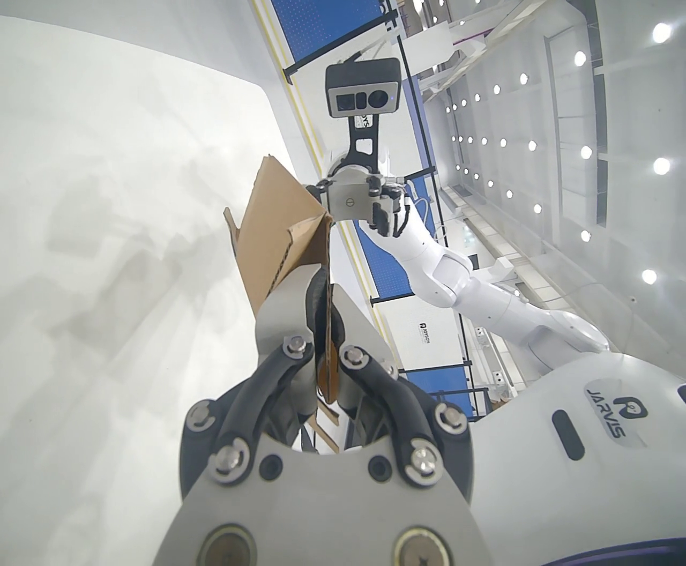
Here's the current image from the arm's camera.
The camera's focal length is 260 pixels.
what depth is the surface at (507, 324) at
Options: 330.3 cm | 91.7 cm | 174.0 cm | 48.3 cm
48.3 cm
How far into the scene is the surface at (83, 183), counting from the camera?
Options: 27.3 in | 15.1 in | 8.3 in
8.3 in
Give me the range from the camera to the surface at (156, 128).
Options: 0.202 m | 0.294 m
0.294 m
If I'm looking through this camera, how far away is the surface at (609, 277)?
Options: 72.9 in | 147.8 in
147.8 in
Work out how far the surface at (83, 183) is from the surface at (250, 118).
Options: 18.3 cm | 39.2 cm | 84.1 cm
39.2 cm
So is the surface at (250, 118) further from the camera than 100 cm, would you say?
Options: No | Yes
No
